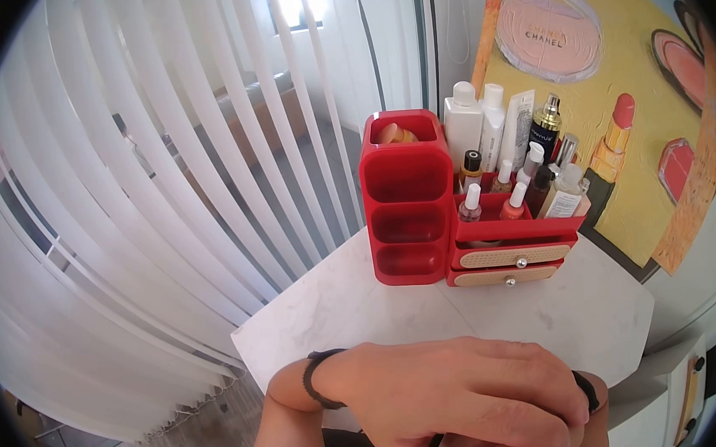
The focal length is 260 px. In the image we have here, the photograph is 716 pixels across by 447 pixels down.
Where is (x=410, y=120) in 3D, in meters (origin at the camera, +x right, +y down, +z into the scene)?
(0.078, -0.154, 0.358)

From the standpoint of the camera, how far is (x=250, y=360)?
40.6 centimetres

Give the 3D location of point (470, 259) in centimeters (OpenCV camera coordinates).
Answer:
(16.3, 5.3, 34.9)

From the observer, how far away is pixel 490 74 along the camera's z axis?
68.3 centimetres

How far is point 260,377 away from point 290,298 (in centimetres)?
16.8

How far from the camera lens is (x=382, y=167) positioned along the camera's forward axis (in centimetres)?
33.6

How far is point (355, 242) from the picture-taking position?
1.742ft

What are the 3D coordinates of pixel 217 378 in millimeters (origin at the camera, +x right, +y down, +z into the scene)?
(-731, 791, 1010)

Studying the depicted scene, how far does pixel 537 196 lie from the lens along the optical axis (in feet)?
0.979

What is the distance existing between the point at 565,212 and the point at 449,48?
3.120 ft

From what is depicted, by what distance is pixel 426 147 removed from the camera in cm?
31.0

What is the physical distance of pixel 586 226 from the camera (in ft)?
1.894

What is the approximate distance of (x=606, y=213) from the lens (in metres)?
0.515

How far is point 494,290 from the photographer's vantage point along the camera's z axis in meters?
0.419
